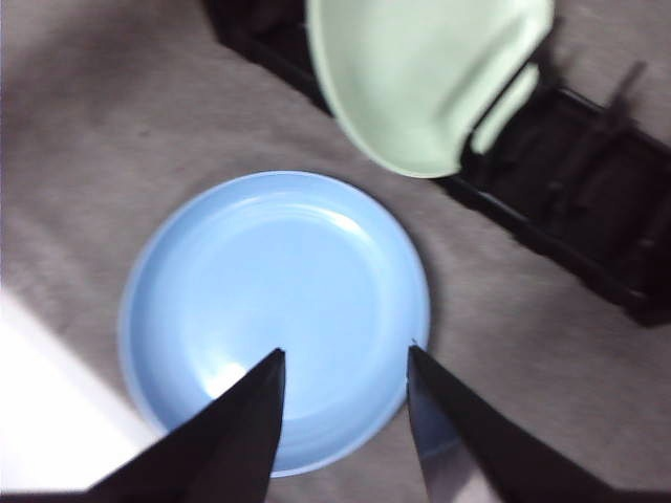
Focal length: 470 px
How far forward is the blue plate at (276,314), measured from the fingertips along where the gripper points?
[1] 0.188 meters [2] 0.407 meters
[1] 0.188 meters
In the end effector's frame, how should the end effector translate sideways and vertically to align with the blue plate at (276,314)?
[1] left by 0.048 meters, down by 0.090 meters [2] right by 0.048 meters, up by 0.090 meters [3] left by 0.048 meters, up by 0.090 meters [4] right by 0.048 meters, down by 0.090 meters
[1] left by 0.048 meters, down by 0.090 meters
